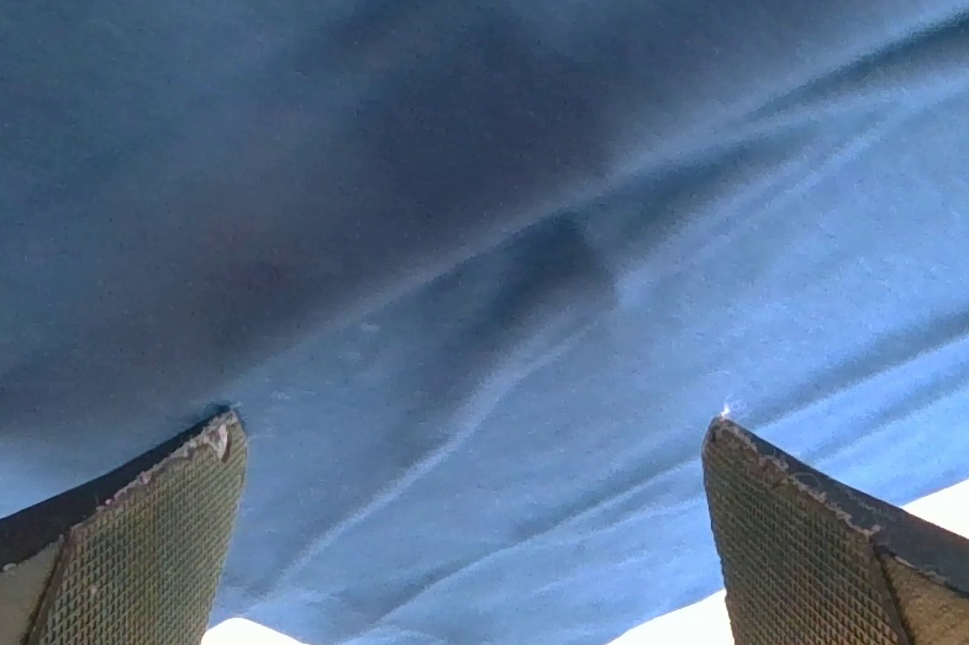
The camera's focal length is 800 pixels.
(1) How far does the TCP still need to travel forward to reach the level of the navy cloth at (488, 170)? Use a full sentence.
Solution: Only counting the approach direction, the navy cloth at (488, 170) is forward of the fingertip plane by 1.8cm.
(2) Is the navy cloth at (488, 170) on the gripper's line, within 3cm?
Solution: No.
